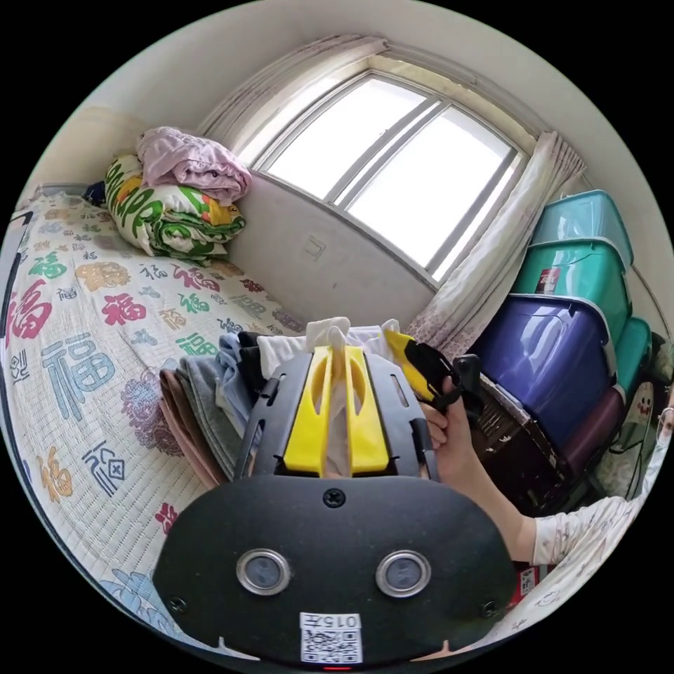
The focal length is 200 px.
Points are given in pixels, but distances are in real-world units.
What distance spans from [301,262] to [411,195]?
1.299m

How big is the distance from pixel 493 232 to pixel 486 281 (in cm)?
46.0

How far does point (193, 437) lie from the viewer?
12.91 inches

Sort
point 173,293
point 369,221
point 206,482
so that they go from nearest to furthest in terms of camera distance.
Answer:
1. point 206,482
2. point 173,293
3. point 369,221

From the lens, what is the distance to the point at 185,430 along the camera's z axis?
0.329 meters

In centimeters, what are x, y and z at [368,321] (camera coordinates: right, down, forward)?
(23.1, -17.2, 150.3)

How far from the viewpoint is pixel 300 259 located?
4.858ft

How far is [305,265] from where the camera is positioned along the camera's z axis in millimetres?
1487

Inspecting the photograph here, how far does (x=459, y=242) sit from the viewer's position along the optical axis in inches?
61.61

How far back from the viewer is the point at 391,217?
5.386 feet

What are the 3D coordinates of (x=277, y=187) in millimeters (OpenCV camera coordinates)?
(-530, -1354, 1330)

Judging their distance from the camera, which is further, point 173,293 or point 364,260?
point 364,260

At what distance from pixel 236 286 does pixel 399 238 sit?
1.511m

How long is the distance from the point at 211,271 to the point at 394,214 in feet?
5.581

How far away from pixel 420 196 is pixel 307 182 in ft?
3.933

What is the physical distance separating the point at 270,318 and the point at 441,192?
2.004 metres

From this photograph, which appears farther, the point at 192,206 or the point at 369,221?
the point at 369,221

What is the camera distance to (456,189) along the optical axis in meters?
1.401

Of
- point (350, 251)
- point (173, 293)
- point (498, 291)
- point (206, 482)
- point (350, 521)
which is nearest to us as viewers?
point (350, 521)

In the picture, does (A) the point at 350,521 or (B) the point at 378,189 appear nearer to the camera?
(A) the point at 350,521

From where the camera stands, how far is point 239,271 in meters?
1.555

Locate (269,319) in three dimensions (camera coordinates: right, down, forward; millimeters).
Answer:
(-454, -165, 1242)

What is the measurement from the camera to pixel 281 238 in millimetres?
1456
